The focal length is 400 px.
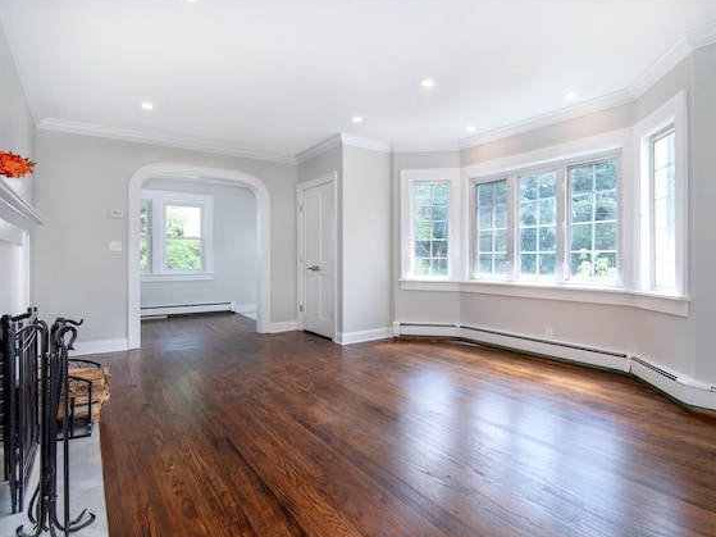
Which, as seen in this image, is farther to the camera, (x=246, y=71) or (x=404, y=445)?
(x=246, y=71)

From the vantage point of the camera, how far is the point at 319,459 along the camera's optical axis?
2.20m

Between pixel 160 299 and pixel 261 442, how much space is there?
576cm

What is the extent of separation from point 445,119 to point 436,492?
3.75 m

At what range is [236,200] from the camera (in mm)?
8011

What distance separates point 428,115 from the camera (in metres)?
4.29

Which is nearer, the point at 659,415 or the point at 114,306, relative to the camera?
the point at 659,415

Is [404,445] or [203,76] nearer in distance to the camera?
[404,445]

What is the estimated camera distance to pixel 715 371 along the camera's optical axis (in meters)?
2.72

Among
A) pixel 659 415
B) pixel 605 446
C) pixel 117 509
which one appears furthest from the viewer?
pixel 659 415

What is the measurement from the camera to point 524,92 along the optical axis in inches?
144

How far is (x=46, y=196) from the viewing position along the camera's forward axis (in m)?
4.41

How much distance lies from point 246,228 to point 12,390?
6.63 m

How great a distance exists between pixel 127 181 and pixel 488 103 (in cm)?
417

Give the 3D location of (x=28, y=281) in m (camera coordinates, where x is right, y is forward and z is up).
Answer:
(-3.06, 3.81, -0.12)

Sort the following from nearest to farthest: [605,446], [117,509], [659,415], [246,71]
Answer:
[117,509] < [605,446] < [659,415] < [246,71]

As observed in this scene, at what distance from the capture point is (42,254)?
4.39 m

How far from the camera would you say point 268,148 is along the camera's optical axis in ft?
18.2

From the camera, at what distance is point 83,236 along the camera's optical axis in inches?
181

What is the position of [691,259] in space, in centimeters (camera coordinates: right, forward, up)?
(241, 285, 7)

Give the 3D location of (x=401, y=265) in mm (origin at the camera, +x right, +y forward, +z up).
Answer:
(589, 5366, 36)

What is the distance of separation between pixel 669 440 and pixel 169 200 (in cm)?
763

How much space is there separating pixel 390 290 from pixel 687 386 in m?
3.30
